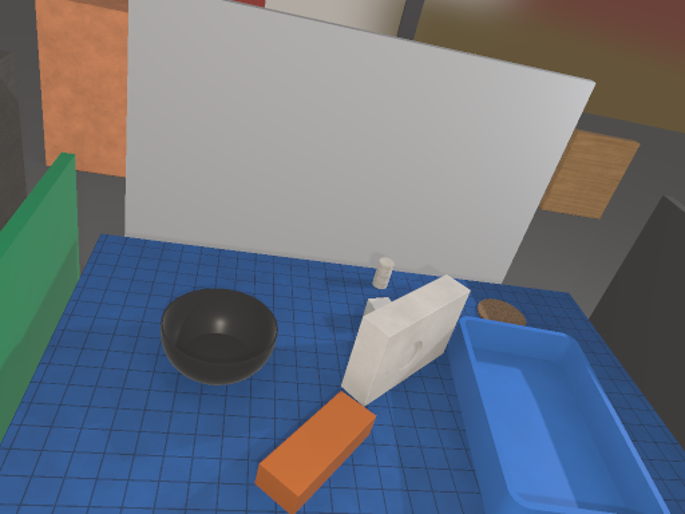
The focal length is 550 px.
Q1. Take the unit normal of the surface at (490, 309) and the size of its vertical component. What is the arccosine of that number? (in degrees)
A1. 0 degrees

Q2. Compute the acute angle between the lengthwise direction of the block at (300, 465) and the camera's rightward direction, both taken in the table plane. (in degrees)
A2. 54 degrees

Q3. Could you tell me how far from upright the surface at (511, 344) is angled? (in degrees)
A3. 0 degrees

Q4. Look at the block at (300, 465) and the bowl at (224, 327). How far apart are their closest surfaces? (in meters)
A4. 0.093 meters

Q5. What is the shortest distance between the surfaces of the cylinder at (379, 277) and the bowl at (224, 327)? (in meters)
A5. 0.263 meters

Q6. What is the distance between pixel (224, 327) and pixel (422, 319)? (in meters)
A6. 0.282 meters

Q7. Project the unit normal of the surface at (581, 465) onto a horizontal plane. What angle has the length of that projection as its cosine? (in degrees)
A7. 90 degrees

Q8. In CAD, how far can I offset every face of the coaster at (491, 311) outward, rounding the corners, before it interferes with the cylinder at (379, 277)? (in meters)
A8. 0.168 meters

